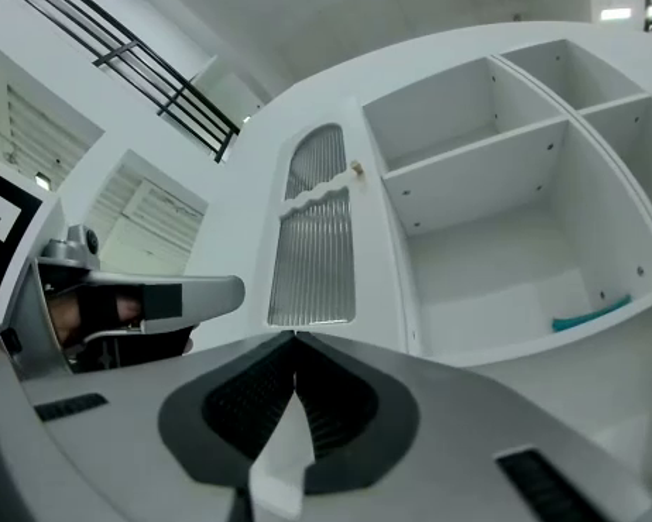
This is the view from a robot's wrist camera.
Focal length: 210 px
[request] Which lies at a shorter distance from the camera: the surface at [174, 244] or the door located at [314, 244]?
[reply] the door located at [314, 244]
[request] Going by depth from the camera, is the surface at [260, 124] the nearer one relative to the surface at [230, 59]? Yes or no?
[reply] yes
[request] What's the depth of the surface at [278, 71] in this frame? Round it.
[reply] about 3.2 m
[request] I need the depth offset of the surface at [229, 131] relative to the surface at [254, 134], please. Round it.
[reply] about 0.4 m
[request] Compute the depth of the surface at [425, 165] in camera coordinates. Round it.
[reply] about 0.4 m
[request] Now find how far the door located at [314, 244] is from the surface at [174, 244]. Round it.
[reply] about 3.0 m
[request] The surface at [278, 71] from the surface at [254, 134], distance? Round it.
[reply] about 3.0 m
